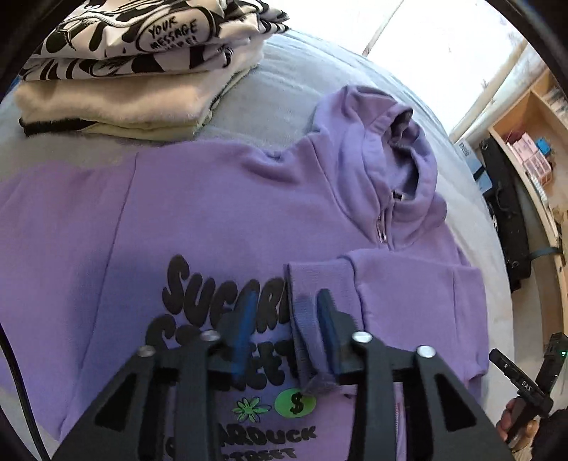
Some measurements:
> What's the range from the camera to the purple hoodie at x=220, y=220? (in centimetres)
13.7
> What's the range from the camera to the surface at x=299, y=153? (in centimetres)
17.8
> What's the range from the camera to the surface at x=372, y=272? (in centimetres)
17.0
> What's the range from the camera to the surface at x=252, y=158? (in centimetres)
16.3
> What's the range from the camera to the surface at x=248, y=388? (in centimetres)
10.1
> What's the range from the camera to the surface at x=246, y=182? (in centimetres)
15.6
